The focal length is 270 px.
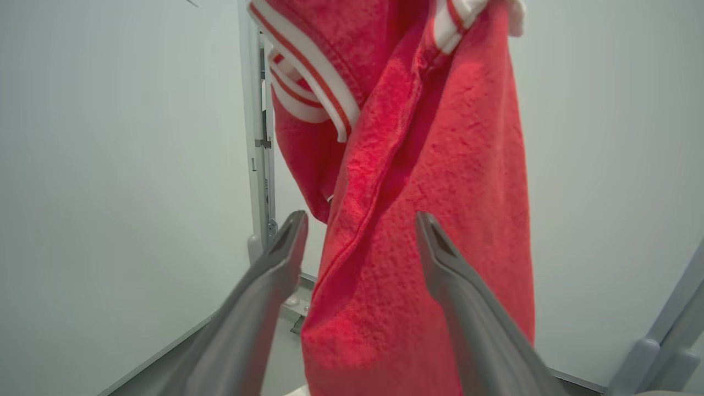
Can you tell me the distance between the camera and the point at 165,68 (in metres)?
0.474

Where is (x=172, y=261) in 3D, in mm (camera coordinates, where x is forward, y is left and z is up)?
(575, 387, -138)

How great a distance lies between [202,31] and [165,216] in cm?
37.6

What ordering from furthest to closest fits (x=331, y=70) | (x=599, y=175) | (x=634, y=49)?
1. (x=599, y=175)
2. (x=634, y=49)
3. (x=331, y=70)

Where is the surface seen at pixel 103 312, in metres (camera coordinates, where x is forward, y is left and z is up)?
(0.473, 0.455, -0.211)

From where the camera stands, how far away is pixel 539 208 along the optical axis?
0.548 metres

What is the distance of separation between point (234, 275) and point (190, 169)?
0.328 m

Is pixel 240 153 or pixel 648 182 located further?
pixel 240 153

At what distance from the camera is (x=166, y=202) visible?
53.9cm

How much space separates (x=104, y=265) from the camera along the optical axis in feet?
1.510

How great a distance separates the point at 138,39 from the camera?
425 millimetres

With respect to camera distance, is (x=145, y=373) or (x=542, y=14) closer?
(x=542, y=14)

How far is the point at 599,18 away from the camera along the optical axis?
42.1 cm

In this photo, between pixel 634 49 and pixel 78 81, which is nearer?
pixel 78 81

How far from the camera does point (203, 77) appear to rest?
54.3 cm

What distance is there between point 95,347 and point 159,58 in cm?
53.9

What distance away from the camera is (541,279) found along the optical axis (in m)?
0.581

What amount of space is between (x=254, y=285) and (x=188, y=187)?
23.42 inches

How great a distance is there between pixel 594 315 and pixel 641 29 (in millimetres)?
547

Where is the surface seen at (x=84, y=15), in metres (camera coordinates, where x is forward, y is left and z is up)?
(0.357, 0.382, 0.261)

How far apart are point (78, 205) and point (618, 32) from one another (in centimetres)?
92.1

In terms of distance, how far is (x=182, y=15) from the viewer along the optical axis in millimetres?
475

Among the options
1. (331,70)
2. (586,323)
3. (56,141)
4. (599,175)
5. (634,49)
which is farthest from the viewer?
(586,323)
